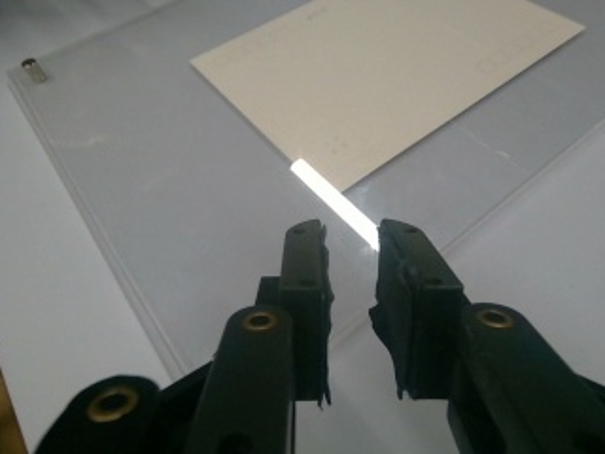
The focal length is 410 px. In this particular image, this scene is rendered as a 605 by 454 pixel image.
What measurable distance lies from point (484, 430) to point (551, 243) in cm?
12.3

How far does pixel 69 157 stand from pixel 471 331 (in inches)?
8.20

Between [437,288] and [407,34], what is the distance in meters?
0.21

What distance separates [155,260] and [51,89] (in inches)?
5.54

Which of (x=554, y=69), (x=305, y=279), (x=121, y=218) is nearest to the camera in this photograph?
(x=305, y=279)

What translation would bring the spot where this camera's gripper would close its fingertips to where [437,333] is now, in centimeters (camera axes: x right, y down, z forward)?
(1.2, 1.2, -4.0)

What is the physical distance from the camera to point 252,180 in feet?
0.62

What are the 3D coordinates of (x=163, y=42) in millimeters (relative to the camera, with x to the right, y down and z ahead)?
(-85, -114, 254)

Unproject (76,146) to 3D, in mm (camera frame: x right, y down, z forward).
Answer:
(-114, -41, 211)

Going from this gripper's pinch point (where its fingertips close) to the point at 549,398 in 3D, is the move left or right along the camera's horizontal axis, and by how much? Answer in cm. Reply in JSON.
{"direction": "right", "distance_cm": 1.8}

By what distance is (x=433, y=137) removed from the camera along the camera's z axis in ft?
0.63

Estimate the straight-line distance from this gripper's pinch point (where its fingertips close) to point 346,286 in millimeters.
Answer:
47

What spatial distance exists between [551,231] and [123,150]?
0.20 meters

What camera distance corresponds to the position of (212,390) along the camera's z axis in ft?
0.17

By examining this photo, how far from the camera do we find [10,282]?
17.0cm

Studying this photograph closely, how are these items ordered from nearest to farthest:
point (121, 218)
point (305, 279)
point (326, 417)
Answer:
point (305, 279) → point (326, 417) → point (121, 218)

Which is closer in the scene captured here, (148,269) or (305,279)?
(305,279)

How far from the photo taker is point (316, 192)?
0.595 ft

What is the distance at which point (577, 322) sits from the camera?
0.14 meters

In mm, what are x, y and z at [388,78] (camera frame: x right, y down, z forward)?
(46, -79, 218)

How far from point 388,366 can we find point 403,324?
69mm

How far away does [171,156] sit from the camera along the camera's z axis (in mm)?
201

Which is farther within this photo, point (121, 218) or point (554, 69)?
point (554, 69)

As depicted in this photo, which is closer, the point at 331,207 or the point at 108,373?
the point at 108,373

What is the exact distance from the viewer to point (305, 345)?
0.07 m

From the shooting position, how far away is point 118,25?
269mm

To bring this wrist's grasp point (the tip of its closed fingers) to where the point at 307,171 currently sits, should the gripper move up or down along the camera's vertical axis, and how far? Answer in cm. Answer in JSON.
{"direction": "up", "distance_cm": 3.2}
